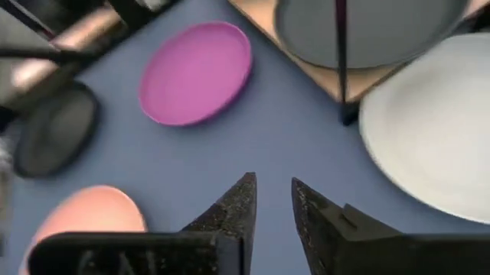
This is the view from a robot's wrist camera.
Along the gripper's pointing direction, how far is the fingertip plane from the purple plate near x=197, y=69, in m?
0.319m.
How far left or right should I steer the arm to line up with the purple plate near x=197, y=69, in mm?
89mm to the left.
